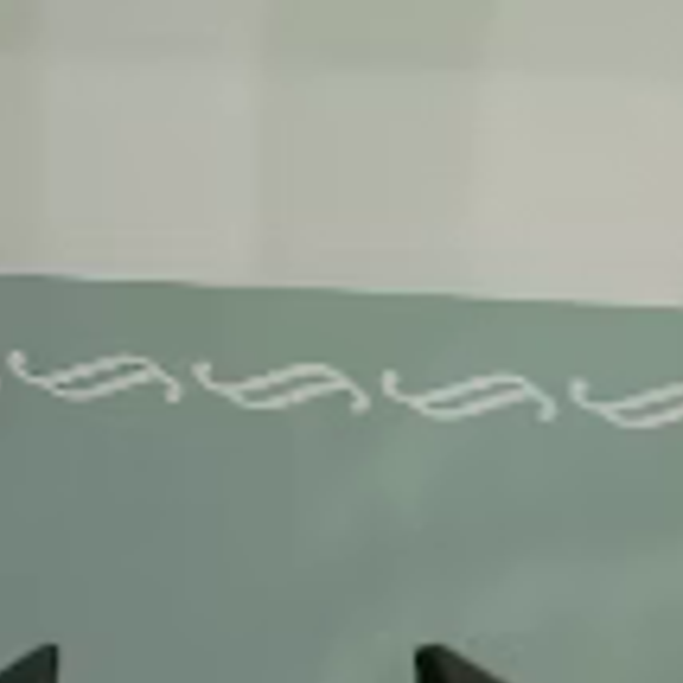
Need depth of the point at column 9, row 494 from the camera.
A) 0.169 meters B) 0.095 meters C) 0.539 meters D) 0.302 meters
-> D
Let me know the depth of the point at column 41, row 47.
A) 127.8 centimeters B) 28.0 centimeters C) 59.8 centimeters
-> B
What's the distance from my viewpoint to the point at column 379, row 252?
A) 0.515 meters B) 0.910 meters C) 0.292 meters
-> C
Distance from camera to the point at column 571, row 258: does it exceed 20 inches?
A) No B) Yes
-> A
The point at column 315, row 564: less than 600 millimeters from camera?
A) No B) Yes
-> B
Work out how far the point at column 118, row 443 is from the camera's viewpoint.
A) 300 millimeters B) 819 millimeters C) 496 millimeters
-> A
